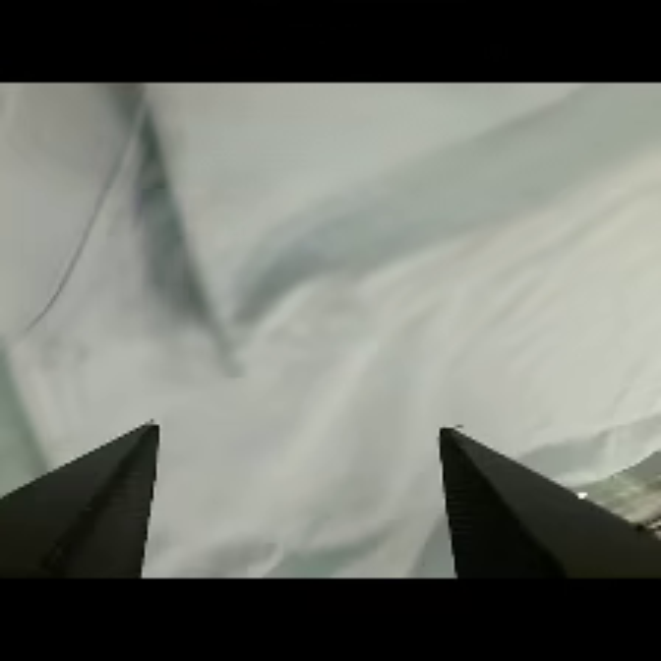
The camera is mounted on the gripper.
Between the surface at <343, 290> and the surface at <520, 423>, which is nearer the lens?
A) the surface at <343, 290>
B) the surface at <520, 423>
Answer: A)
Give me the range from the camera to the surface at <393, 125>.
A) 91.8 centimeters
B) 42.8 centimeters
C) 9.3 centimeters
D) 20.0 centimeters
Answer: D)
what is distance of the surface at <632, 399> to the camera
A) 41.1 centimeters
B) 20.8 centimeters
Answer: A)
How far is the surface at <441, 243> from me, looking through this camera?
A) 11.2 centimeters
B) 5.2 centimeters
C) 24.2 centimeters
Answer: C)
